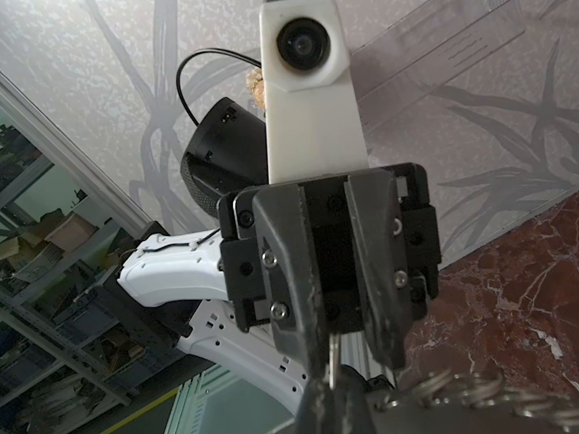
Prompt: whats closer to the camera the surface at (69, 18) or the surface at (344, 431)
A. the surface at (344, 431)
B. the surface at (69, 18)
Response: A

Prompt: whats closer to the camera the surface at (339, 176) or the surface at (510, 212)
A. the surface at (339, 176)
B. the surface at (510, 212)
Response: A

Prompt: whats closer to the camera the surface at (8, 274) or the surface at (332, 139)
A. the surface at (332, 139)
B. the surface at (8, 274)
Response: A

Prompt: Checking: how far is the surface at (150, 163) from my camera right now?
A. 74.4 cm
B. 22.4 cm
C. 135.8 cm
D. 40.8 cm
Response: A

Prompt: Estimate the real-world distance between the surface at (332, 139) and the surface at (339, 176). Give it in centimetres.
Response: 1.7 cm

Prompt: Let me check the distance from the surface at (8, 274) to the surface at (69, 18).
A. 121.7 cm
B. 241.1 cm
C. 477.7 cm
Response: B

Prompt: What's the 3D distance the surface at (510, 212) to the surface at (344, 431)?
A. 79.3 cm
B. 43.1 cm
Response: A

